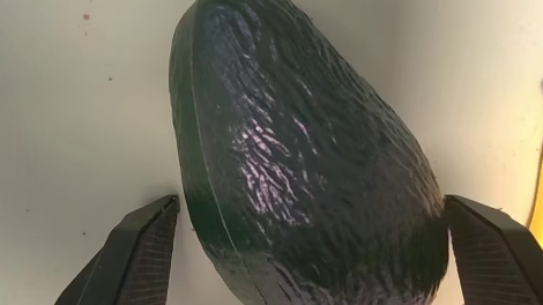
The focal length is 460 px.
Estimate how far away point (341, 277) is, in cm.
9.4
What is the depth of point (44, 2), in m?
0.10
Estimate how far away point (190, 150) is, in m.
0.10
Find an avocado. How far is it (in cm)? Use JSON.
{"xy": [309, 168], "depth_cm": 8.9}
